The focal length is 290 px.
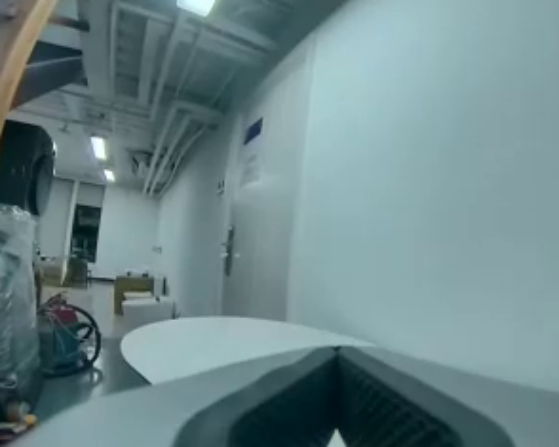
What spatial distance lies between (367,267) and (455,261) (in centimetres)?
27.3

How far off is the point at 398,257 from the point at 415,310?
0.470ft

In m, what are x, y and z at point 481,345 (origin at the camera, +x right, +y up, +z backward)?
(0.405, -0.259, -0.475)

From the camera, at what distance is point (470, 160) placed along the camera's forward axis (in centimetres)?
52.8

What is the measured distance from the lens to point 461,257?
541 millimetres

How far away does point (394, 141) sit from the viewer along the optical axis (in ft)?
2.40

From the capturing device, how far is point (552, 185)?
370 mm

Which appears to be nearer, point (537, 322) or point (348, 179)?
point (537, 322)

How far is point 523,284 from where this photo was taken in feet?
1.35

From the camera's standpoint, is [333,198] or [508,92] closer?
[508,92]

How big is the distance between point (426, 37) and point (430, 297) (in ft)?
2.29

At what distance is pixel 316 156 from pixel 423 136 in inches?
18.29

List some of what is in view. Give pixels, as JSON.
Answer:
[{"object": "table", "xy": [217, 337]}]

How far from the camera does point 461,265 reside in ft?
1.77

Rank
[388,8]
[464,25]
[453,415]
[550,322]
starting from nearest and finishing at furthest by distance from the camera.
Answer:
[453,415]
[550,322]
[464,25]
[388,8]

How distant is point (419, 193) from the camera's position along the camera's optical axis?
651mm

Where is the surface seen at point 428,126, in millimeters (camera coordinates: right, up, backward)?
(368, 245, -631)

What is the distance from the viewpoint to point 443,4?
579 mm
